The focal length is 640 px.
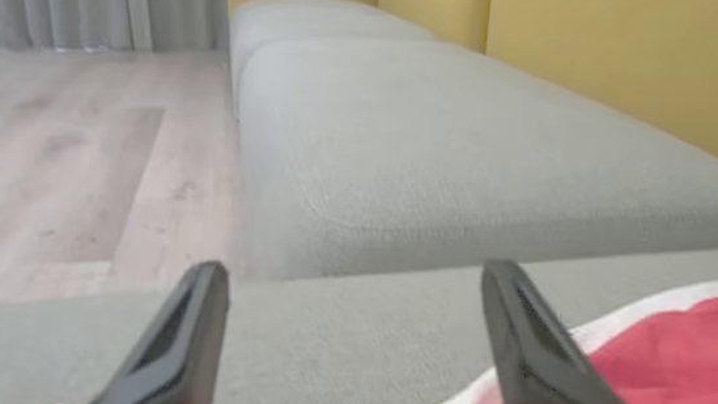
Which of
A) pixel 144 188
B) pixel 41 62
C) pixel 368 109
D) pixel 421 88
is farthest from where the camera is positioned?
pixel 41 62

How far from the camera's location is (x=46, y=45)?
3366mm

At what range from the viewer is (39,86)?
2.550m

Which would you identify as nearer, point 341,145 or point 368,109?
point 341,145

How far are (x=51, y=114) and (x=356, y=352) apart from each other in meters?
2.140

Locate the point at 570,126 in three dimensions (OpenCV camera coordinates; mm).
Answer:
(272, -97, 831)

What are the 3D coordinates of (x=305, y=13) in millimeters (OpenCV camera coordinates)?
(-169, -591, 2034)

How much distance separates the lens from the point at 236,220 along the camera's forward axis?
4.656ft

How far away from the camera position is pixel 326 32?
1.644 metres

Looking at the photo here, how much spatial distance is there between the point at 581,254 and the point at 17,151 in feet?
5.524

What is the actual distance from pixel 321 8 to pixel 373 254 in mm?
1776

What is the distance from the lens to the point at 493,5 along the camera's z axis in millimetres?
1628

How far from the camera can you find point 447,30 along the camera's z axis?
1.870 m

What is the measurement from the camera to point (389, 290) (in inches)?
14.93

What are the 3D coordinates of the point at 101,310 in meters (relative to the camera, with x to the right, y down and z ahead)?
(-0.142, 0.060, 0.347)

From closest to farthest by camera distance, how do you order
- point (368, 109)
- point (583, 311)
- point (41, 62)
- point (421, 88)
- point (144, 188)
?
1. point (583, 311)
2. point (368, 109)
3. point (421, 88)
4. point (144, 188)
5. point (41, 62)

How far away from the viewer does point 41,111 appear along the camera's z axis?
7.145 ft

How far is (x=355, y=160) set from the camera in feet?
2.279

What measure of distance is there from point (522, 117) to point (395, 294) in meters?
0.534

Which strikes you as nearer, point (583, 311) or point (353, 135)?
point (583, 311)

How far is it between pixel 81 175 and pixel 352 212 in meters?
1.258

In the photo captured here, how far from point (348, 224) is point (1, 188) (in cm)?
127.1

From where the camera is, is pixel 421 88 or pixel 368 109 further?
pixel 421 88
